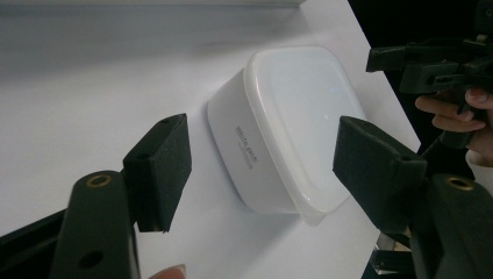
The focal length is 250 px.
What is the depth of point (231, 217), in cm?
18.2
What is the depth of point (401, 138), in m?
0.449
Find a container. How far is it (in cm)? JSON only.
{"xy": [291, 127], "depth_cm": 15.3}
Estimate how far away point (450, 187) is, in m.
0.065
